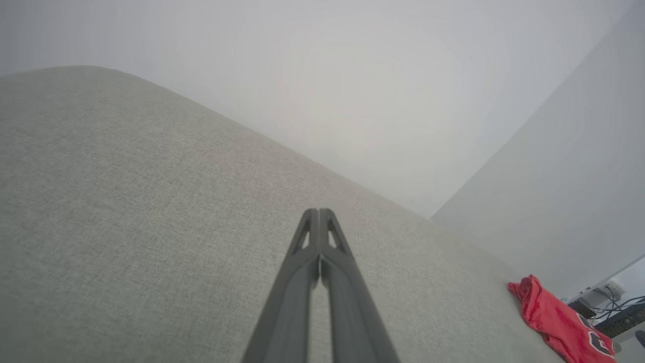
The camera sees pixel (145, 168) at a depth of twenty-six centimetres.
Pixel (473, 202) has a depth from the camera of eighty-one centimetres.
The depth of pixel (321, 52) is fifty-eight centimetres.
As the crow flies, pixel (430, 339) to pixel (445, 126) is fifty-six centimetres.
